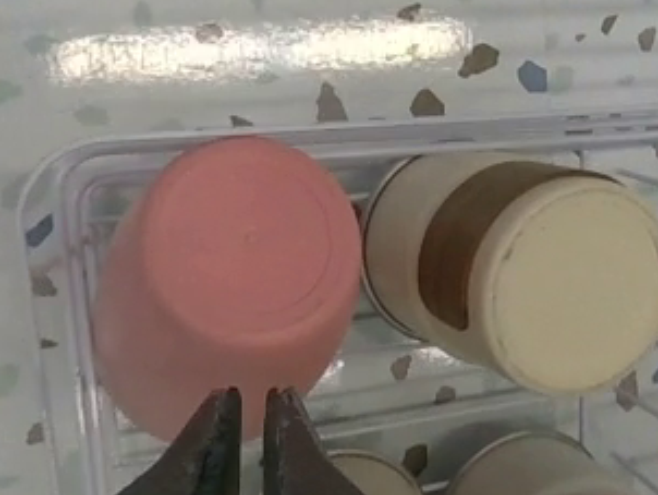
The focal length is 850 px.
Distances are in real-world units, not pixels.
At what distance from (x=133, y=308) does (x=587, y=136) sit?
237 millimetres

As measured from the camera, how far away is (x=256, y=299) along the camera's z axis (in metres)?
0.19

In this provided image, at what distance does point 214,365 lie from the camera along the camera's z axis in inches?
7.62

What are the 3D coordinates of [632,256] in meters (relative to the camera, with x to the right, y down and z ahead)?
(0.087, 0.003, 0.246)

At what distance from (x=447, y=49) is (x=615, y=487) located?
7.00 inches

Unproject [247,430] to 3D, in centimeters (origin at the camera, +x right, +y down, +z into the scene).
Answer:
(-1.2, 2.6, 12.0)

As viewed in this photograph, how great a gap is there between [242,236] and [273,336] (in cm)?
2.4

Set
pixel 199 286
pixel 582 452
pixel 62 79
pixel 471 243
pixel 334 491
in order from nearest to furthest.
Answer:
pixel 334 491 < pixel 199 286 < pixel 471 243 < pixel 62 79 < pixel 582 452

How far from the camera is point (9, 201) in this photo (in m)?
0.30

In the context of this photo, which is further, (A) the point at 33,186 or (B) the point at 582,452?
(B) the point at 582,452

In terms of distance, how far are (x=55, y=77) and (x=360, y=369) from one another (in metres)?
0.16

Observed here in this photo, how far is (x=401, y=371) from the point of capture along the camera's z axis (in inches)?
13.91

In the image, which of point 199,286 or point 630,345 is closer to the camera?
point 199,286

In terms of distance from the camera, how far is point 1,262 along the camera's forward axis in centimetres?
29.8

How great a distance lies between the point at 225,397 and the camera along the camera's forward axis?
0.452 feet

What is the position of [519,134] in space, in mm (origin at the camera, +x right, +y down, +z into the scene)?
(79, -47, 358)

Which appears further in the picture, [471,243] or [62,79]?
[62,79]

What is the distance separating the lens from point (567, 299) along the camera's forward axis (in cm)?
24.1

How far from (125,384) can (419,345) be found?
0.16m

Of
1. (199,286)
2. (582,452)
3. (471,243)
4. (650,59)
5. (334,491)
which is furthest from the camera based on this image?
(650,59)

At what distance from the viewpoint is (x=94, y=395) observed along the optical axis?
0.31 metres

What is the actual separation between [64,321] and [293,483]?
22.8 cm

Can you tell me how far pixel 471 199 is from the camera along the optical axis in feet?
0.83
